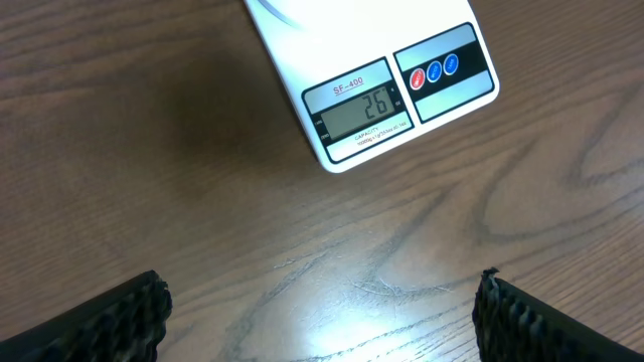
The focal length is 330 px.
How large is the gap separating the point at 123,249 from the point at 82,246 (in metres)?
0.03

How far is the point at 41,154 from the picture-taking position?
0.727 ft

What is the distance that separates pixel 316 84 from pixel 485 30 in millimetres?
156

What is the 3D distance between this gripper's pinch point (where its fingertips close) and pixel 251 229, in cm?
14.9

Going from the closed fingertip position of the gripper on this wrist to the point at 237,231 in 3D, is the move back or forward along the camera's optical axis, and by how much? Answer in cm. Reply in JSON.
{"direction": "forward", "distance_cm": 13.8}

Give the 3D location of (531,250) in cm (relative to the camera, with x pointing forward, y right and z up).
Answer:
(26.0, 16.6, -5.6)

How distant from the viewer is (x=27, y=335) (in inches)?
2.35

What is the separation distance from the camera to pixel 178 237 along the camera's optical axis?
0.23 meters

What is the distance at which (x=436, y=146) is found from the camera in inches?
10.06

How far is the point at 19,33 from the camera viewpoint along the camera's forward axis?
225 millimetres

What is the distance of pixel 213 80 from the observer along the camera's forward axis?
23.8cm

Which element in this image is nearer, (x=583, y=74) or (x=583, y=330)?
(x=583, y=330)

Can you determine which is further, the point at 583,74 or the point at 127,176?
the point at 583,74

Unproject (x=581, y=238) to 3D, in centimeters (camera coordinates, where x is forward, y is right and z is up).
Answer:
(26.6, 21.1, -4.7)

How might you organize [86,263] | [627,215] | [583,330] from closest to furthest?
[583,330]
[86,263]
[627,215]

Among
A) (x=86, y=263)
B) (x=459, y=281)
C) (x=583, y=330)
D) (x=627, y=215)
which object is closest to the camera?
(x=583, y=330)

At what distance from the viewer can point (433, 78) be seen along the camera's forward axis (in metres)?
0.24

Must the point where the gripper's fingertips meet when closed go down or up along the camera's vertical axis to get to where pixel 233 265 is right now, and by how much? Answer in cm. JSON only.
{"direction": "down", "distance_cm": 2.6}

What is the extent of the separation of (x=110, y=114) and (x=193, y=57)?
0.07 meters

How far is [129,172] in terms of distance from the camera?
22.7 cm

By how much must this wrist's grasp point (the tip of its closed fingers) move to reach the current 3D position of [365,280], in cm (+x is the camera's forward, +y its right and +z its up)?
(14.7, 3.1, -3.9)

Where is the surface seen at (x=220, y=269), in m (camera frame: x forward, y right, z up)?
(0.230, -0.073, -0.063)

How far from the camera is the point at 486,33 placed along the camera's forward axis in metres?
0.27

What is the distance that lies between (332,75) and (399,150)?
0.08 metres

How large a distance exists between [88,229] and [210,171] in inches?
3.58

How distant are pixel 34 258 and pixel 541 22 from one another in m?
0.43

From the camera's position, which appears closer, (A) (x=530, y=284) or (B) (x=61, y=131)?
(B) (x=61, y=131)
